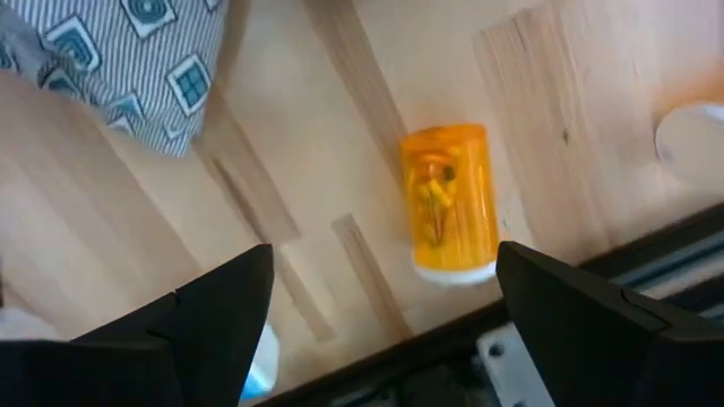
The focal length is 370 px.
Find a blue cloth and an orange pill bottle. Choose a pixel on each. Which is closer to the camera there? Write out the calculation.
Blue cloth: pixel (121, 52), depth ≈ 13.1 cm
Orange pill bottle: pixel (446, 157), depth ≈ 16.3 cm
Depths: 13.1 < 16.3
Closer to the camera: blue cloth
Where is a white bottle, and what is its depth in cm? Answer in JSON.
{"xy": [260, 383], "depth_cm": 18.7}
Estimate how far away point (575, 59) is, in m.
0.181
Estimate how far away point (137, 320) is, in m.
0.062
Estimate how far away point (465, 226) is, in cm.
16.6
